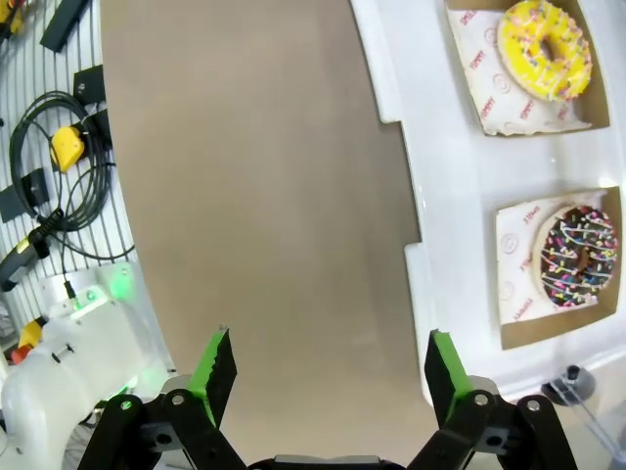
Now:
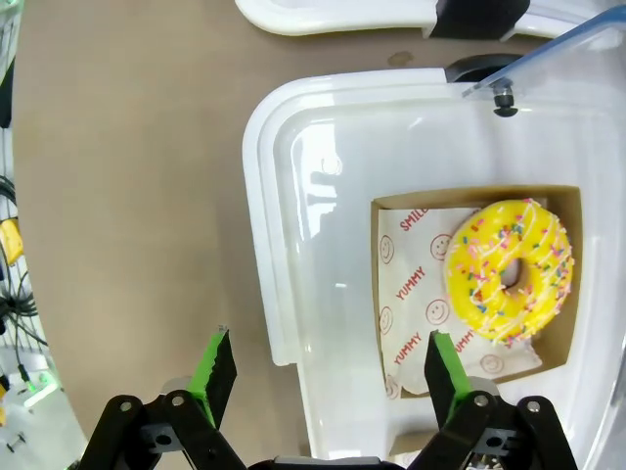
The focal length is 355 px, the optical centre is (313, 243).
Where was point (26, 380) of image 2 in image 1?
[72, 296]
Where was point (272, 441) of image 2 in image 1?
[374, 239]
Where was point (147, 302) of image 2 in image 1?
[249, 105]
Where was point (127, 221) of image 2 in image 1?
[232, 40]
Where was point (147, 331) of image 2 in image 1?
[247, 135]
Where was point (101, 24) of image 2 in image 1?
out of view
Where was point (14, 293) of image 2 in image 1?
[63, 207]
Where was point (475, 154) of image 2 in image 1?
out of view
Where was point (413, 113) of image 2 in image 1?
out of view
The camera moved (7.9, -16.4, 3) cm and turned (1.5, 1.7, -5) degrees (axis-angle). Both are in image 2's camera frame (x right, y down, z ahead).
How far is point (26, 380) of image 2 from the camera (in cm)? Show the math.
Match in image 1: (72, 296)
Lens distortion: too large to triangulate
Estimated depth ≈ 41.2 cm
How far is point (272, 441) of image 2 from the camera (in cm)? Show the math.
Match in image 1: (374, 239)
Lens distortion: too large to triangulate
Estimated depth ≈ 27.5 cm
